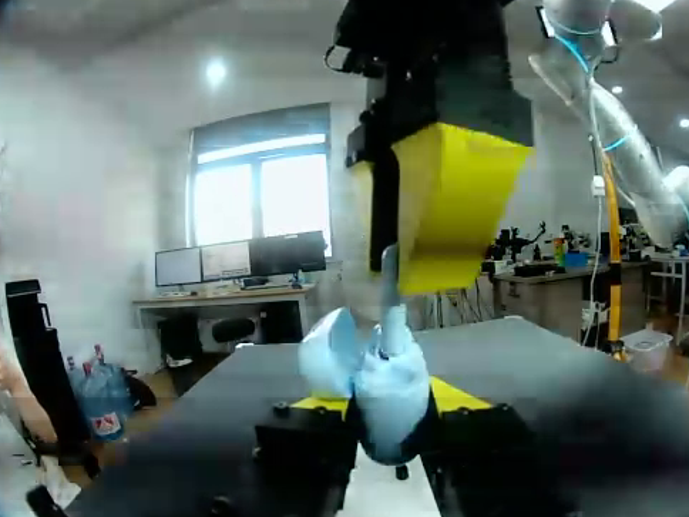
The spot at pixel (611, 83) lies at roughly one hundred seventy-nine centimetres from the camera.
The direct distance between the spot at pixel (611, 83) and the spot at pixel (309, 208) works out to three hundred fifty-seven centimetres.
In this image, the depth of the spot at pixel (362, 490) is roughly eighteen centimetres.
In this photo, of the spot at pixel (557, 402) and the spot at pixel (584, 181), the more distant one is the spot at pixel (584, 181).
The distance from the camera to the spot at pixel (309, 208) comes out to two hundred ninety centimetres.
The estimated depth of the spot at pixel (342, 145) from the camera is two hundred eighty-two centimetres.
